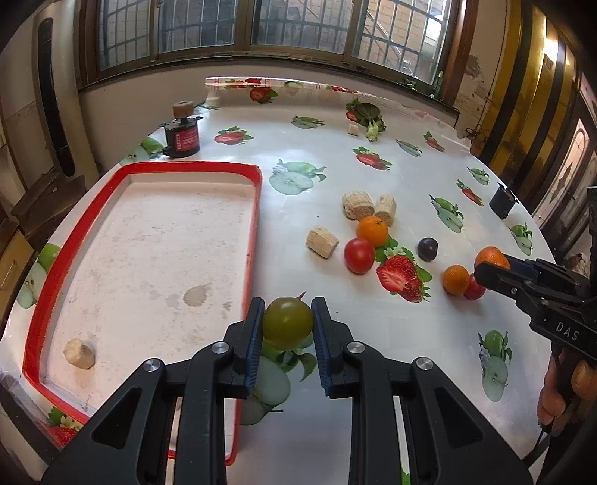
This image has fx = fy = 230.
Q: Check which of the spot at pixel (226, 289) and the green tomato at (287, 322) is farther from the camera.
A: The spot at pixel (226, 289)
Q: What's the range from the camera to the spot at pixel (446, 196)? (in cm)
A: 35.7 cm
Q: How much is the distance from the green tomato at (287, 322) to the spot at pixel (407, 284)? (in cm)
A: 16.9 cm
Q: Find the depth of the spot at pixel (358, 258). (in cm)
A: 20.6 cm
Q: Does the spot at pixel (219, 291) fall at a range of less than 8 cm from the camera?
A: No
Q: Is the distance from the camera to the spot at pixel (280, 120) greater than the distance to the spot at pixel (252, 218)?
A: Yes
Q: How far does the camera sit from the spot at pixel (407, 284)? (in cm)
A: 21.7 cm
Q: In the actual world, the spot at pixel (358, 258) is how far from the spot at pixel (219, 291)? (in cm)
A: 12.8 cm
